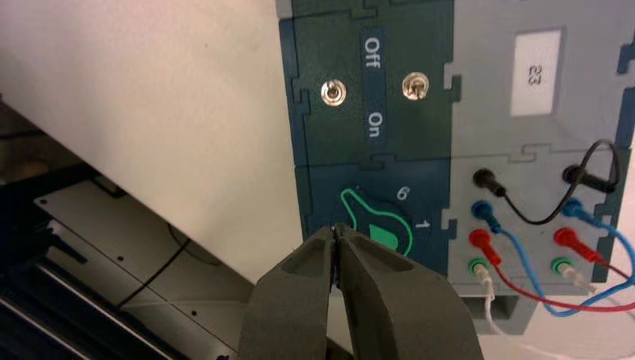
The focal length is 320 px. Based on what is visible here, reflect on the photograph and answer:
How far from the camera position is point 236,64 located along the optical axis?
1.005 feet

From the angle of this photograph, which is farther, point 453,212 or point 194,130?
point 194,130

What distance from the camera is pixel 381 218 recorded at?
8.56 inches

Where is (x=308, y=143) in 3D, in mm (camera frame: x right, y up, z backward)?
(-5, 25, -229)

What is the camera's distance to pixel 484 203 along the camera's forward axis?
0.727ft

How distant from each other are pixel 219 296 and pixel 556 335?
466 millimetres

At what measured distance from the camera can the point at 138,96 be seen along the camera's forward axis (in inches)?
12.94

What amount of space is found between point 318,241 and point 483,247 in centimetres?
15.6

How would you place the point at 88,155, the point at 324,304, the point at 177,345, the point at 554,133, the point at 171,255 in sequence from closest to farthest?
the point at 324,304 → the point at 554,133 → the point at 88,155 → the point at 177,345 → the point at 171,255

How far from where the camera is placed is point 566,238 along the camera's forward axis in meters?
0.219

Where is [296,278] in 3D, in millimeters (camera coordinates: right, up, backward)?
(-5, -27, -85)

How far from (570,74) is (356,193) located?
152mm

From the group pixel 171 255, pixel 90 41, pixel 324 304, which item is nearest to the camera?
pixel 324 304

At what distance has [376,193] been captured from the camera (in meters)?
0.232

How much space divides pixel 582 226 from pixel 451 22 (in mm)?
166

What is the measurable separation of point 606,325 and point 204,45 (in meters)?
0.499

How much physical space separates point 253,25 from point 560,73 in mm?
244

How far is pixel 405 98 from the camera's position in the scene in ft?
0.694

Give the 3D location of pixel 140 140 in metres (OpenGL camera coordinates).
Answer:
(-0.190, 0.041, -0.342)

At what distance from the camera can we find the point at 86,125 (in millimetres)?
346

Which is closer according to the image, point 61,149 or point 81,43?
point 81,43

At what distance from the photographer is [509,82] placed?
0.658 feet
